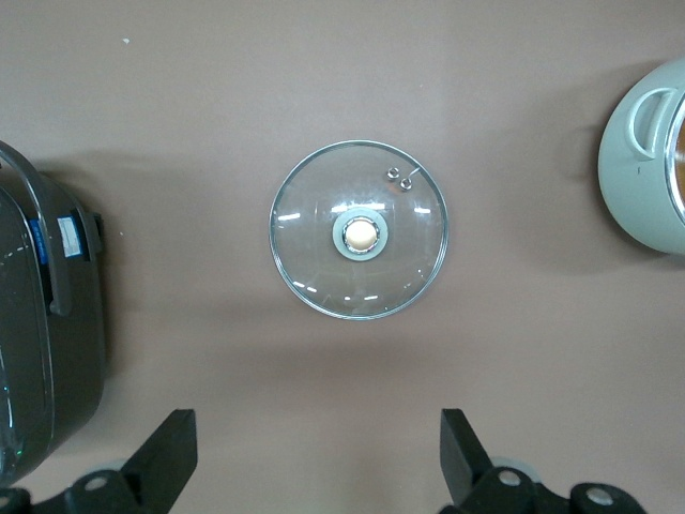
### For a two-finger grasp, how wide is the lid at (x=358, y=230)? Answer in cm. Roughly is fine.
24

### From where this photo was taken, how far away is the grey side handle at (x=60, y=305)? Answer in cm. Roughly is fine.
43

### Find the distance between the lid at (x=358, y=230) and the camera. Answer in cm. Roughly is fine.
52

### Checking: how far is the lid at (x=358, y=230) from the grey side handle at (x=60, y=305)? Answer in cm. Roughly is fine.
34

